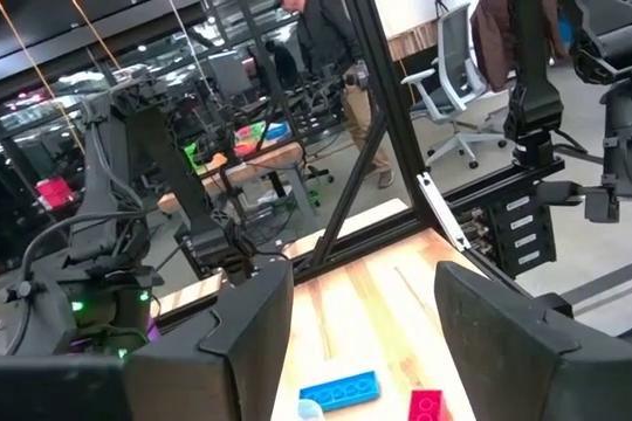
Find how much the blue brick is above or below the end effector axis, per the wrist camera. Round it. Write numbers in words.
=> Down twenty-eight centimetres
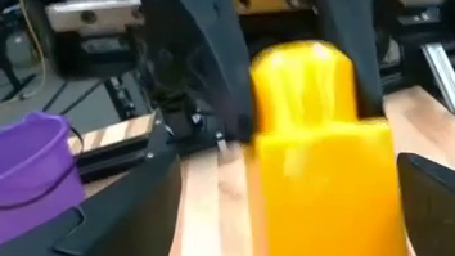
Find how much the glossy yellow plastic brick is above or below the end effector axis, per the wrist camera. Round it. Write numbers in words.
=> Up one centimetre
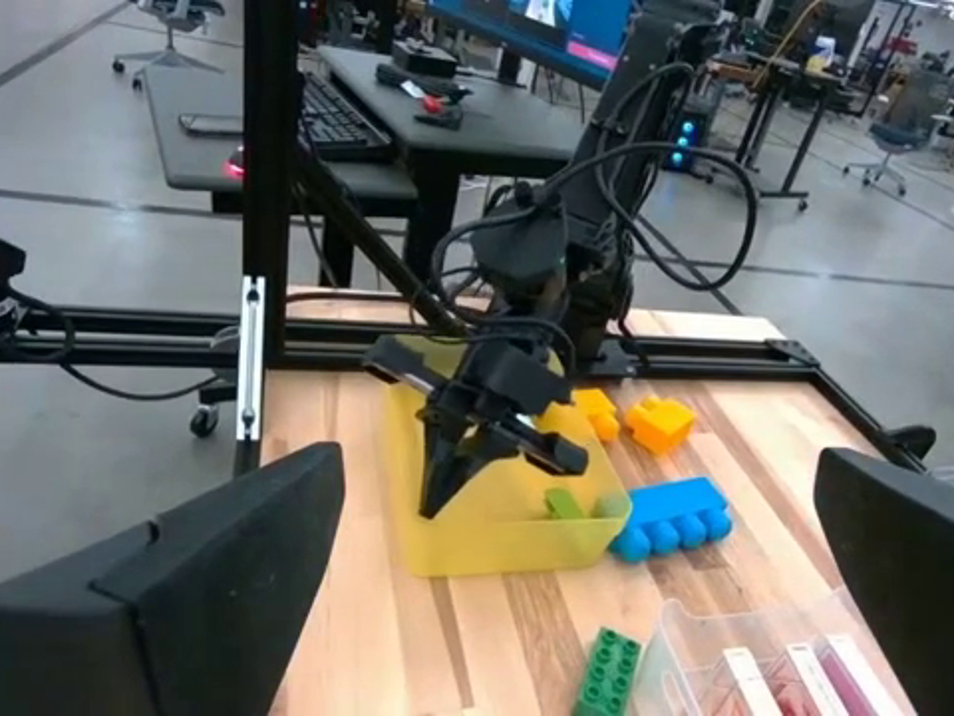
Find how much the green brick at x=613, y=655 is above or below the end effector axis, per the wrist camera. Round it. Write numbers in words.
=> Down thirty-one centimetres
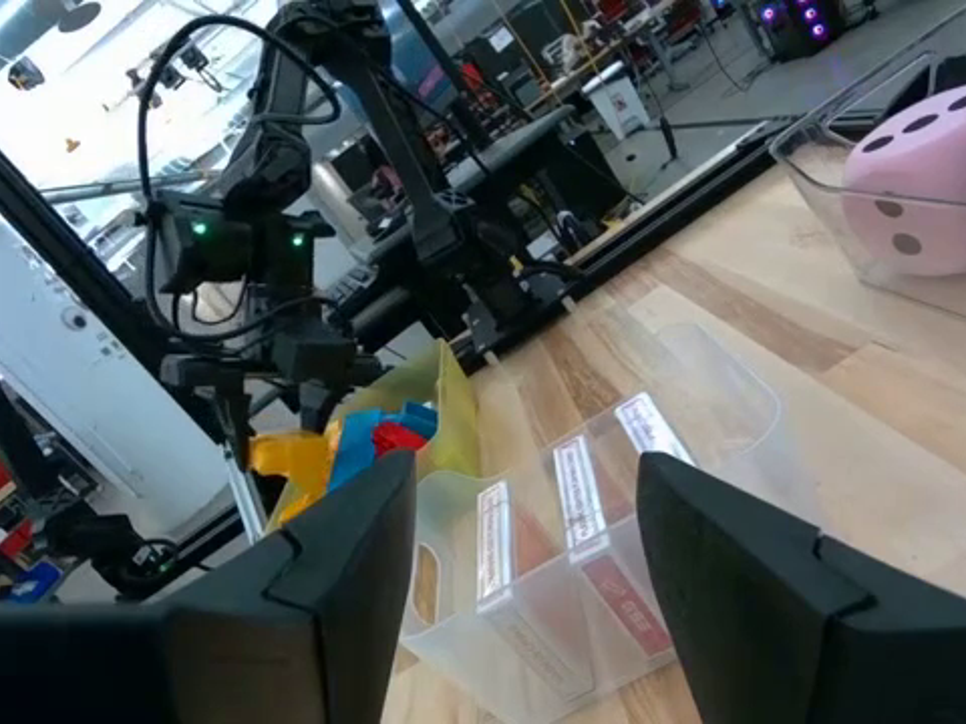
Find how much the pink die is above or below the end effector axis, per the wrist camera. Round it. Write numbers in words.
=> Up four centimetres
